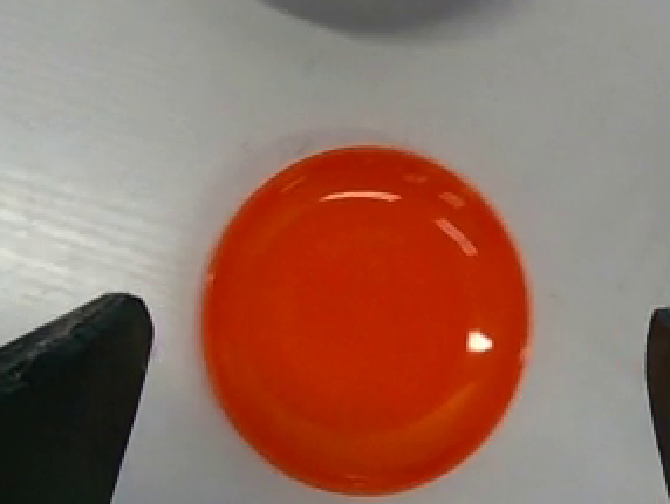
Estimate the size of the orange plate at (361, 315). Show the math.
Physical span ~ 15.1 cm
Edge pixels: (366, 146), (366, 495)
Span in pixels = 495 - 146 = 349 px
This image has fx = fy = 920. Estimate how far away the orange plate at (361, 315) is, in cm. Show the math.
Depth = focal length * physical span / span in pixels = 920 * 15.1 / 349 = 39.8 cm
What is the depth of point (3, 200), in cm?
36.2
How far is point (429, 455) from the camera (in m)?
0.41
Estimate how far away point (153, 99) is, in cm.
38.9
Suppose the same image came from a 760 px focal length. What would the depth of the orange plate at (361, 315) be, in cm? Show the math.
Depth = focal length * physical span / span in pixels = 760 * 15.1 / 349 = 32.9 cm
